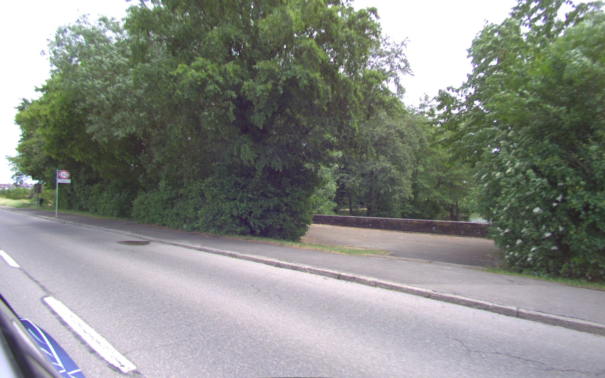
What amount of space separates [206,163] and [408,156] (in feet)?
71.3

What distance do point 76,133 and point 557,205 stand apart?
19235 mm

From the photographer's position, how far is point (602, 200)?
570 centimetres

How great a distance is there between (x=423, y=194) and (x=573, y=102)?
35.0 metres

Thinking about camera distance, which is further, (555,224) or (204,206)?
(204,206)

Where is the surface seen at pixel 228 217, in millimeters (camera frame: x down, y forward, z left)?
(1087, 12084, 2663)

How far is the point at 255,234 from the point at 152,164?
20.7 feet

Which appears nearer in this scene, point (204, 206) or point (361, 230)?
point (204, 206)

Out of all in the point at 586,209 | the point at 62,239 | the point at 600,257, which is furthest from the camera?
the point at 62,239

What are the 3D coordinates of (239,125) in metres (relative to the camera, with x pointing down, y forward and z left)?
(-2.36, 12.22, 2.28)

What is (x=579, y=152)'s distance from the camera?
6.87m

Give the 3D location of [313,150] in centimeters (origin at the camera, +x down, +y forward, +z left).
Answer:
(-136, 1171, -58)

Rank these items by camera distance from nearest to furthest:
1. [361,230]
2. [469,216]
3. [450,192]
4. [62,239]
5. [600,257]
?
1. [600,257]
2. [62,239]
3. [361,230]
4. [450,192]
5. [469,216]

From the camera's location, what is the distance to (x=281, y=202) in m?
12.4

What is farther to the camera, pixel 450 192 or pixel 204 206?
pixel 450 192

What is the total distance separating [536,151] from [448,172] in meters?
36.2

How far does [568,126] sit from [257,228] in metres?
9.48

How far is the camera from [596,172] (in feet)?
20.8

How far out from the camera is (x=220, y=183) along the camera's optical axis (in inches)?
470

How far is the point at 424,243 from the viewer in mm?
13794

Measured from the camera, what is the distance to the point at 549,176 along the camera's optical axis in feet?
21.7

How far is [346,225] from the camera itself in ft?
66.7

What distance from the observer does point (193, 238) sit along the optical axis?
11.2 metres
